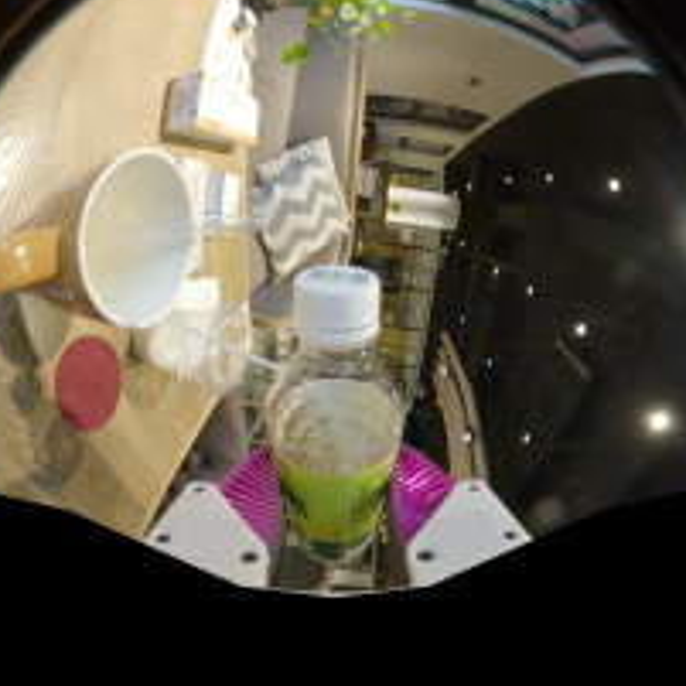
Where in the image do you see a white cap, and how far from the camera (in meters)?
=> [339, 302], 0.08 metres
